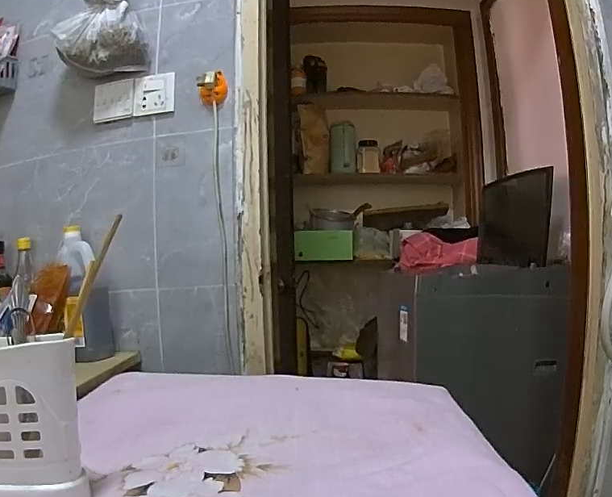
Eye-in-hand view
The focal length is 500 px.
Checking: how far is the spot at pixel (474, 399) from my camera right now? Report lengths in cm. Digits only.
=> 125
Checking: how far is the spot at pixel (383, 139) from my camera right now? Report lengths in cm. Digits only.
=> 225
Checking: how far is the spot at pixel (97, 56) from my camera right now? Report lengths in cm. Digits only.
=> 85
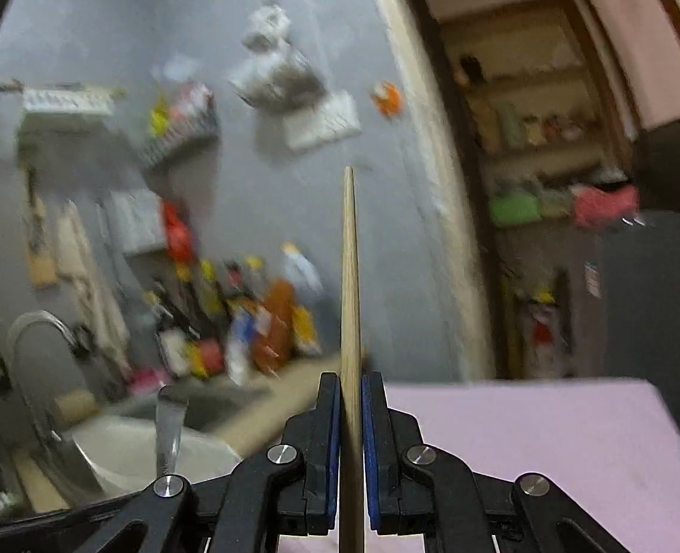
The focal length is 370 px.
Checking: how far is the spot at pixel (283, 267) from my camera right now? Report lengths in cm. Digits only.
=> 88
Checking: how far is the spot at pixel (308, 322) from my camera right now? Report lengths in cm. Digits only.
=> 74
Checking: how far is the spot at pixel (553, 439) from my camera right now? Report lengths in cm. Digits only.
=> 31
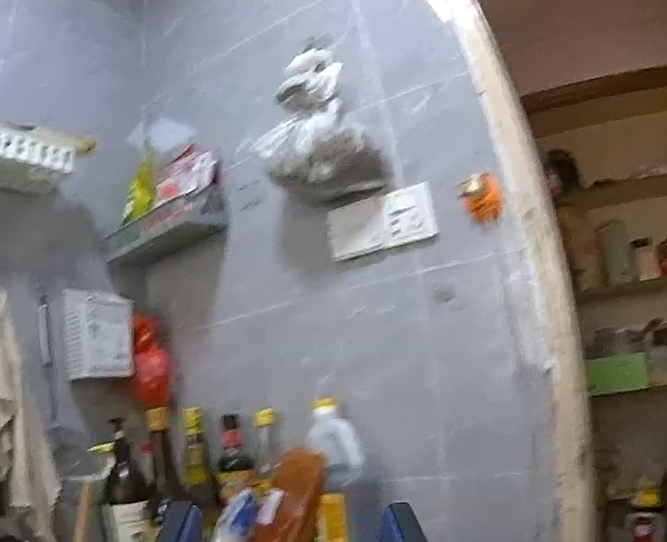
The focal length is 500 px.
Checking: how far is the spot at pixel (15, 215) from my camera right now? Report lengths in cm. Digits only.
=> 79
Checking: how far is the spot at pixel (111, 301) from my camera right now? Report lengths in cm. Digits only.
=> 86
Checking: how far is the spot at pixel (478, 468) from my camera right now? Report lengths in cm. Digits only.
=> 64
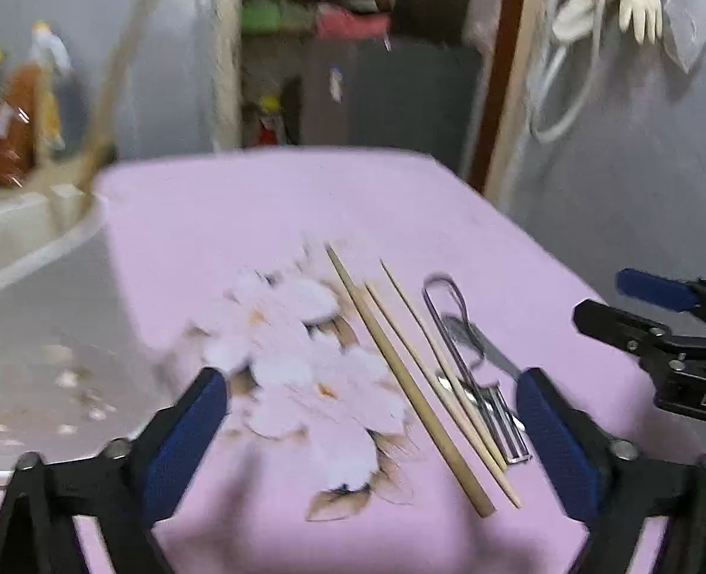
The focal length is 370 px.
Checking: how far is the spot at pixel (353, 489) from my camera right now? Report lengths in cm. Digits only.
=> 16
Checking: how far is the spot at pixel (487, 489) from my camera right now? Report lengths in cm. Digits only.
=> 16
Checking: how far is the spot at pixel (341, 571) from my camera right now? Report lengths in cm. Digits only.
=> 13
